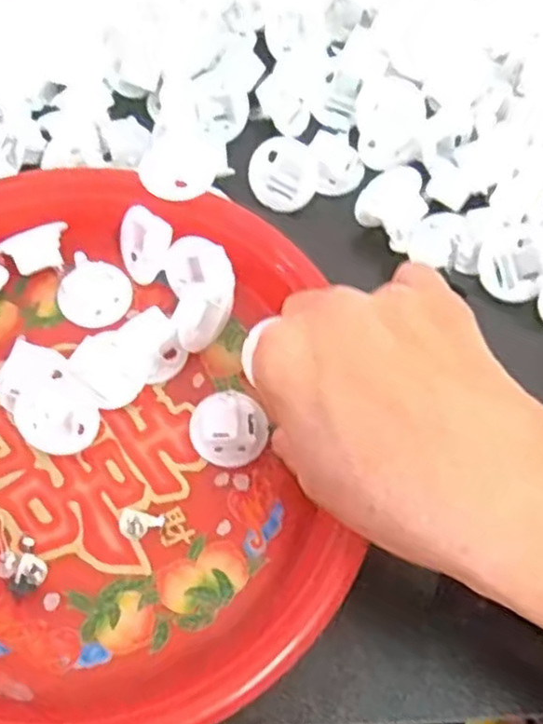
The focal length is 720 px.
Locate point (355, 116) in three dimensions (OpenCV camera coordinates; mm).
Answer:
(42, -124, 383)

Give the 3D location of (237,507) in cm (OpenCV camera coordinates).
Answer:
(-1.4, 6.0, 29.3)

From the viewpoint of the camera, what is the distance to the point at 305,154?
0.357 metres

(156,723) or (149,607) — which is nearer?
(156,723)

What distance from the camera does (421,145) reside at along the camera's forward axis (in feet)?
1.218

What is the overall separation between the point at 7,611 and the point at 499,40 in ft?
1.181

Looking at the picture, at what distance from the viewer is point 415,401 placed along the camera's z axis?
0.661ft

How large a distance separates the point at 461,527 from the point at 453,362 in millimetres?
50

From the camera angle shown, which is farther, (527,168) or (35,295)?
(527,168)

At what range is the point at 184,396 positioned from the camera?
0.312 m

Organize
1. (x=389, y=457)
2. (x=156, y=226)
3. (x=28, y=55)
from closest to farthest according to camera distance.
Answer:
(x=389, y=457)
(x=156, y=226)
(x=28, y=55)

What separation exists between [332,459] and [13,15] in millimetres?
298

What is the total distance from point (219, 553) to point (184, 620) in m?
0.029

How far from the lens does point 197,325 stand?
0.312 m

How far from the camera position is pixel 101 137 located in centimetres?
36.0

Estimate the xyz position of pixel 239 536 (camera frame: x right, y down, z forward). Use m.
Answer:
(-0.013, 0.071, 0.287)

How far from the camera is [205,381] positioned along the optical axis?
1.033ft

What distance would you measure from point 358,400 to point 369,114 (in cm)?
21.9

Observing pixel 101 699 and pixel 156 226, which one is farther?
pixel 156 226

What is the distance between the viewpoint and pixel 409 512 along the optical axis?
7.62 inches

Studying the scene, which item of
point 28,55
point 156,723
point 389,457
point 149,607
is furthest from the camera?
point 28,55

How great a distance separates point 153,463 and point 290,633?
0.092 metres

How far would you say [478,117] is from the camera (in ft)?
1.237
